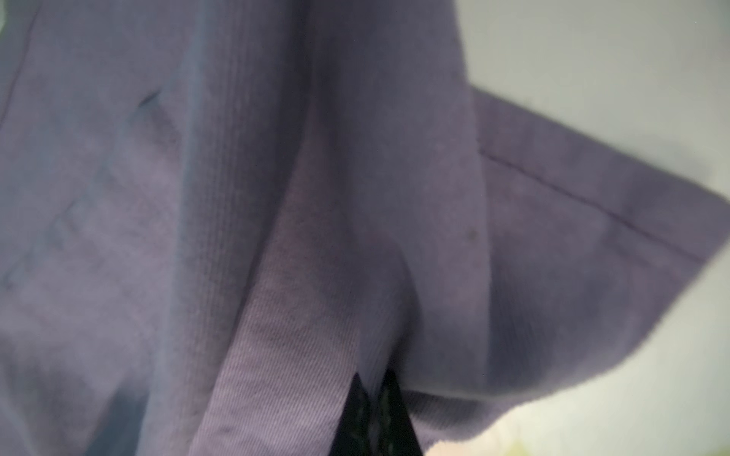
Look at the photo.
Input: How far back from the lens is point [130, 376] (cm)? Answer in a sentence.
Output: By my estimate, point [130, 376] is 11.1 cm from the camera.
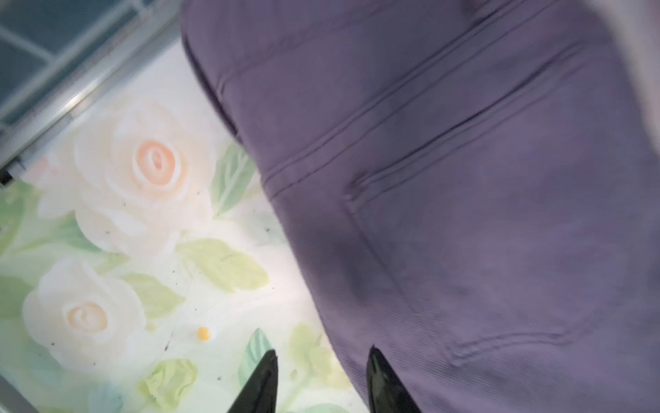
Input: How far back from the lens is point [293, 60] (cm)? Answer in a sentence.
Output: By my estimate, point [293, 60] is 12.0 cm from the camera.
